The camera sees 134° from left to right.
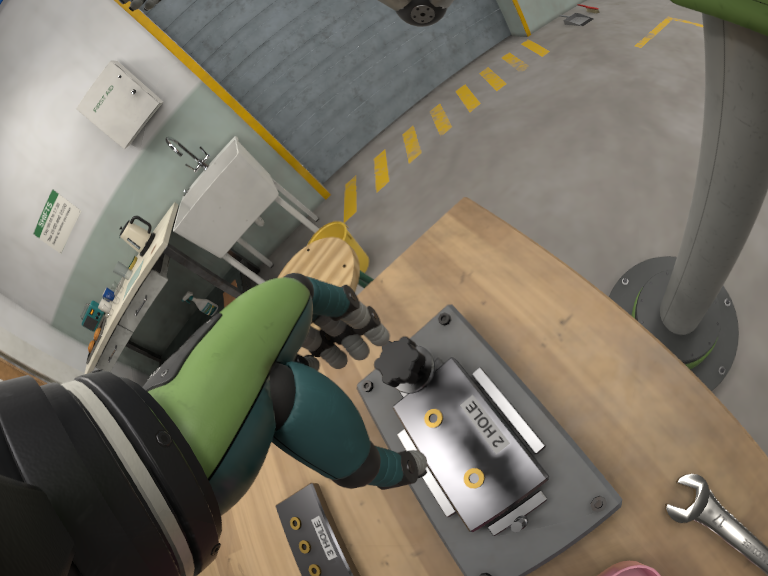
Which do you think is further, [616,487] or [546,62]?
[546,62]

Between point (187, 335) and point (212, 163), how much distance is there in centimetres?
138.5

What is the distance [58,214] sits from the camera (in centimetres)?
145.6

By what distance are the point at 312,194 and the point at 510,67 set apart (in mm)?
1914

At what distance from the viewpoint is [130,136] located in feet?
4.623

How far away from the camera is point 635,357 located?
0.214 meters

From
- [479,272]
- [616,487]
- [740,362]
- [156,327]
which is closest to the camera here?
[616,487]

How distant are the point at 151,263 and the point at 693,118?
3.104m

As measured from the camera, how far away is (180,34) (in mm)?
1408

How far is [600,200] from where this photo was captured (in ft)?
3.932

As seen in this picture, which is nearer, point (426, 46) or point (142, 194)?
point (142, 194)

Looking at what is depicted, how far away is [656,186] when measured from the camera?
1052mm

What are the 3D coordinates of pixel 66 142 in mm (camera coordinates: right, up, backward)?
(-2075, 951, -1259)

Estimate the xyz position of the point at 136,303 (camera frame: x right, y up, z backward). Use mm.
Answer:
(-1505, -94, -1595)

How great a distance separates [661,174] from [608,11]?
8.149 ft

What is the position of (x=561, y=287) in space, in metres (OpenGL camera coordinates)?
(0.171, 0.000, -0.284)

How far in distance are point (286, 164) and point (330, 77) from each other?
756 mm

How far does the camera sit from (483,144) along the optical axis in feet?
5.870

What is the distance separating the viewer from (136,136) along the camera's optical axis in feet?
5.018

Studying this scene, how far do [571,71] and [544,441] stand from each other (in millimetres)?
2520

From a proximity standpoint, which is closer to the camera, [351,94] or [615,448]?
[615,448]

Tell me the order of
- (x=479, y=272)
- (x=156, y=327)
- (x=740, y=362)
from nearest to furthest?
(x=479, y=272)
(x=740, y=362)
(x=156, y=327)

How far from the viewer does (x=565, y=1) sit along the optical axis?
81.35 inches
